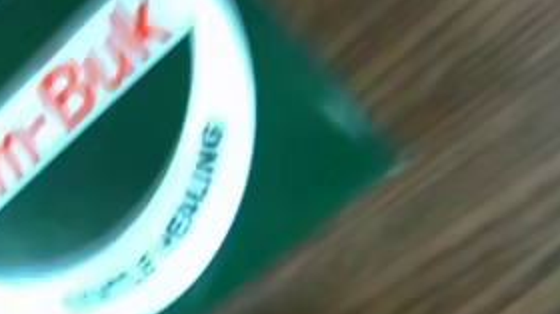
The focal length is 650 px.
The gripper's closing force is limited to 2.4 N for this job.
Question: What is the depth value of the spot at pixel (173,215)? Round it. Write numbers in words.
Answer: Eight centimetres

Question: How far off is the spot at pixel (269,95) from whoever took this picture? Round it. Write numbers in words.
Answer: Eight centimetres

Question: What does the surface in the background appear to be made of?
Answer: It appears to be made of wood or a wood-look material.

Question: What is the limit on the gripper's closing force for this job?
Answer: The closing force is limited to 2.4 N.

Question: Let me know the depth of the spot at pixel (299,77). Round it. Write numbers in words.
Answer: Eight centimetres

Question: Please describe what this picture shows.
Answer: The picture shows a blurry close-up of a green item with a white ring-and-bar design, red and dark lettering, and a brown wood-grain surface beneath it.

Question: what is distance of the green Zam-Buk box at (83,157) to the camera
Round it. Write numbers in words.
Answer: Eight centimetres

